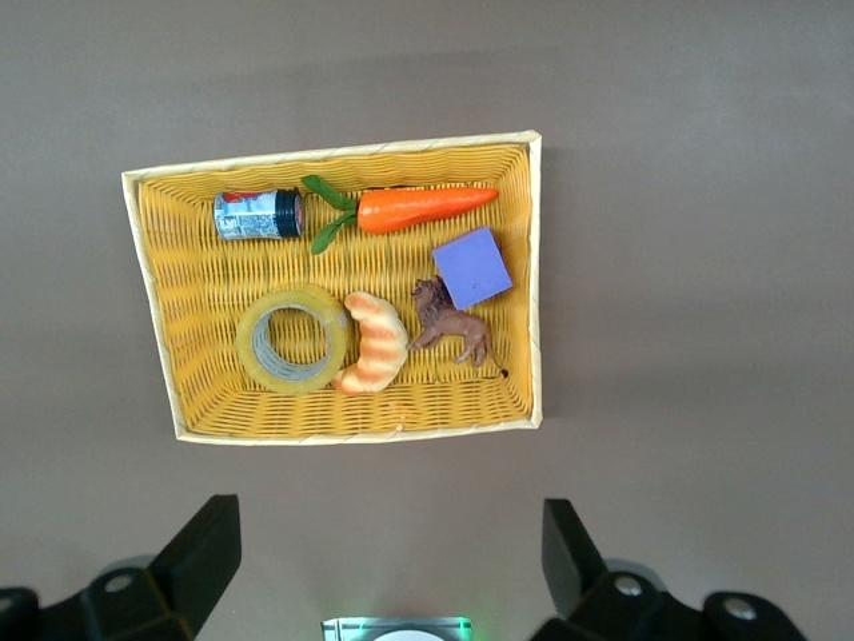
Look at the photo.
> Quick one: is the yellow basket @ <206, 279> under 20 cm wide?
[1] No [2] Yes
1
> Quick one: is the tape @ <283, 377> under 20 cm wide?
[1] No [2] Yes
2
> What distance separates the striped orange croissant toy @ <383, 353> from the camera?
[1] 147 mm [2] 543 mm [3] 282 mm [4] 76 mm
2
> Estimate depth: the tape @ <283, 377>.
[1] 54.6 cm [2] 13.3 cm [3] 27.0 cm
1
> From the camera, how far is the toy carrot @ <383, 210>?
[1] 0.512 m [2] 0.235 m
1
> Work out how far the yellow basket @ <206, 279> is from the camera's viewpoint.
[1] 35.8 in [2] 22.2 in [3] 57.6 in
2
